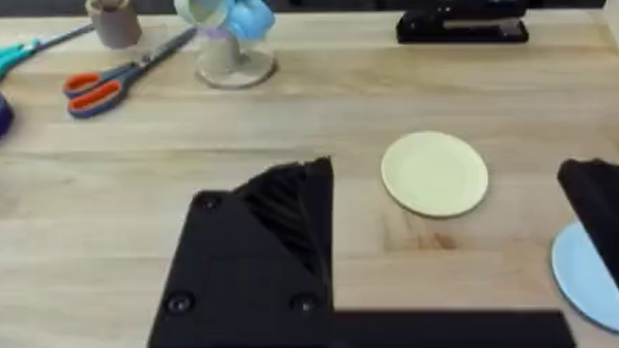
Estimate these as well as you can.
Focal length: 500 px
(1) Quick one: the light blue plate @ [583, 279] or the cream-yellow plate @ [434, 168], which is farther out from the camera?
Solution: It would be the cream-yellow plate.
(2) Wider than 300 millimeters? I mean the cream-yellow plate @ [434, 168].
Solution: Nope
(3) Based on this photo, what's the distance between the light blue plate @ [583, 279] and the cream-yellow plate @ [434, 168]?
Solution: It comes to 17.8 centimeters.
